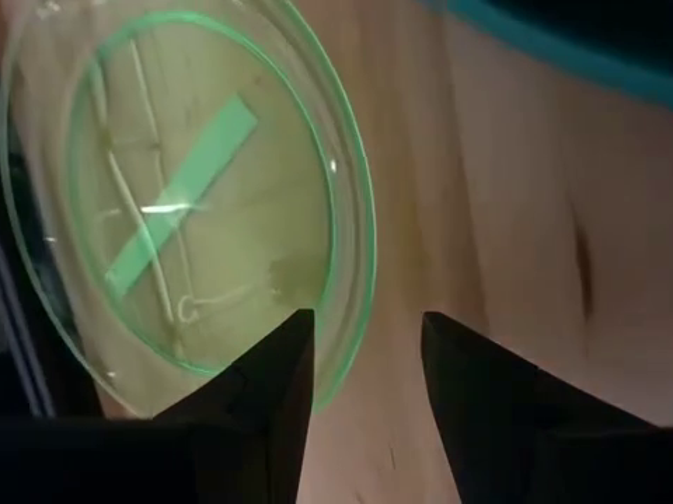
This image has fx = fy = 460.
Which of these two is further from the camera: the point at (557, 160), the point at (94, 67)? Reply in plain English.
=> Looking at the point at (557, 160) and the point at (94, 67), the one further back is the point at (94, 67).
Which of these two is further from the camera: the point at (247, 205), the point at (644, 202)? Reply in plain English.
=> Looking at the point at (247, 205) and the point at (644, 202), the one further back is the point at (247, 205).
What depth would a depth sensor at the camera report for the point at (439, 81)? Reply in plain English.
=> As far as I can tell, the point at (439, 81) is 9.7 centimetres from the camera.
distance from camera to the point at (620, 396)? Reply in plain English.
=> The distance between the lens and the point at (620, 396) is 9.4 centimetres.
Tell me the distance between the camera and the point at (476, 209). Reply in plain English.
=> From where the picture was taken, the point at (476, 209) is about 9.9 centimetres away.
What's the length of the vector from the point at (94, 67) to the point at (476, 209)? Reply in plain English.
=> The distance of the point at (94, 67) from the point at (476, 209) is about 13.4 centimetres.
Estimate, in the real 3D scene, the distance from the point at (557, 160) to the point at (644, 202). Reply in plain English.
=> Measured in 3D, the distance from the point at (557, 160) to the point at (644, 202) is 1.7 centimetres.
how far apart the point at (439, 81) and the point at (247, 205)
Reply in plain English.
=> Between the point at (439, 81) and the point at (247, 205), the distance is 6.4 centimetres.
